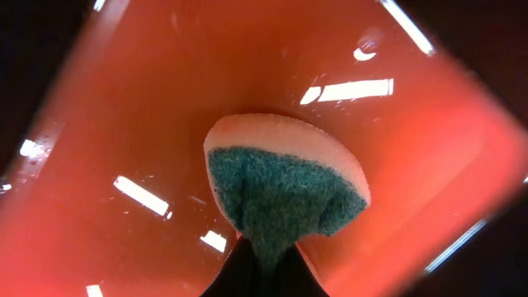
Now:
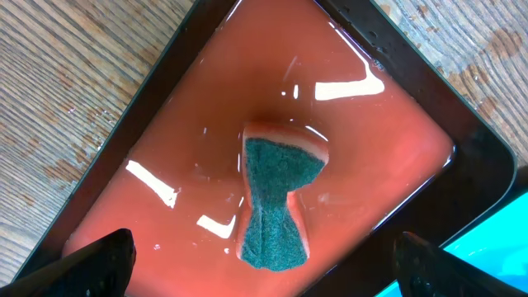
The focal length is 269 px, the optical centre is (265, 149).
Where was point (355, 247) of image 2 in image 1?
out of view
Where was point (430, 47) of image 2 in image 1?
out of view
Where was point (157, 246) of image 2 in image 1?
out of view
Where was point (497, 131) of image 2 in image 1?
out of view
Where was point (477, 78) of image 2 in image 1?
out of view
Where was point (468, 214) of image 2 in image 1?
out of view
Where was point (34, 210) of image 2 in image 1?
out of view
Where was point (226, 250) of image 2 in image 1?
out of view
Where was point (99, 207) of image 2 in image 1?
out of view
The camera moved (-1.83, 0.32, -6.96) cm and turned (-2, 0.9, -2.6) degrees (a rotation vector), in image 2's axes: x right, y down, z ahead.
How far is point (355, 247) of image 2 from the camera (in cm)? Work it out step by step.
In image 1: out of view, so can't triangulate
Depth by eye ~ 20.6 cm
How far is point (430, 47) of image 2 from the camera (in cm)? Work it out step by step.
In image 1: out of view, so can't triangulate
Depth by eye ~ 16.0 cm
